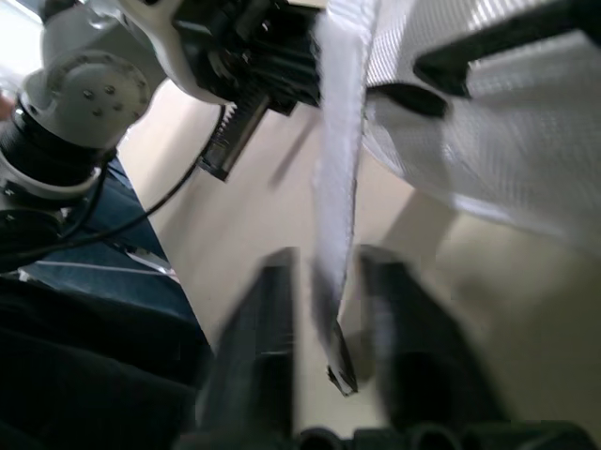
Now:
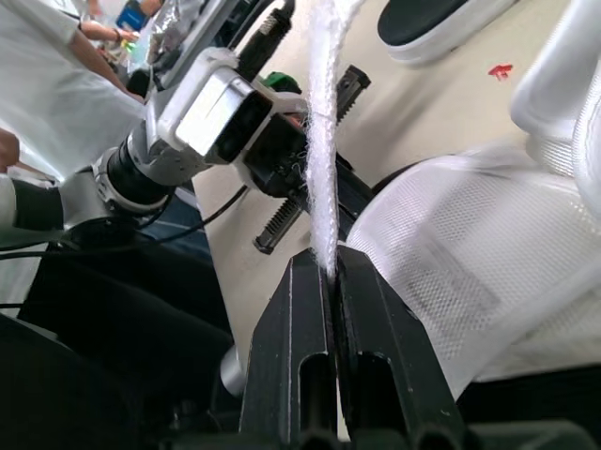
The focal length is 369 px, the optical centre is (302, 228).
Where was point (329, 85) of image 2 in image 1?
moved
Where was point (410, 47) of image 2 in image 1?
out of view
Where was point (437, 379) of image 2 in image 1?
on the gripper
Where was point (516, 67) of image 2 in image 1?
out of view
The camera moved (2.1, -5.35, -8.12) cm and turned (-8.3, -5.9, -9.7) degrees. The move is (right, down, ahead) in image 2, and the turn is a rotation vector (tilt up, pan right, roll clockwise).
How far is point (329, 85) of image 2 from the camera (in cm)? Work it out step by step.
In image 1: it moved, so can't triangulate
Depth by eye: about 8.1 cm
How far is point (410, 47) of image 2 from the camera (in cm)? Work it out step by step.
In image 1: out of view, so can't triangulate
Depth by eye: about 27.9 cm
